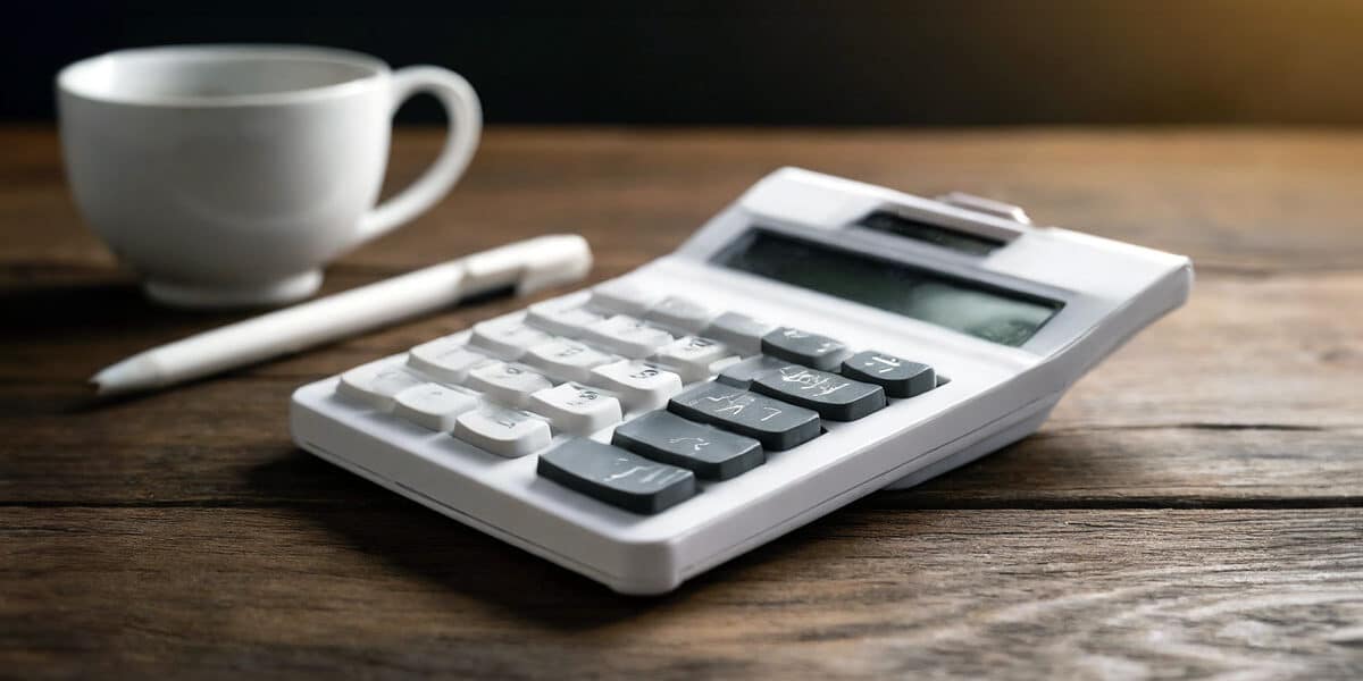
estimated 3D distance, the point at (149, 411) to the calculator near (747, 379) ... 12.8 cm
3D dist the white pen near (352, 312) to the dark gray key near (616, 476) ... 14.1 cm
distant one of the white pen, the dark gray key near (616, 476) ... the white pen
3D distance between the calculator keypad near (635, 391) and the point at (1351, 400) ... 16.0 cm
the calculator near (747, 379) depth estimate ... 41.5 cm
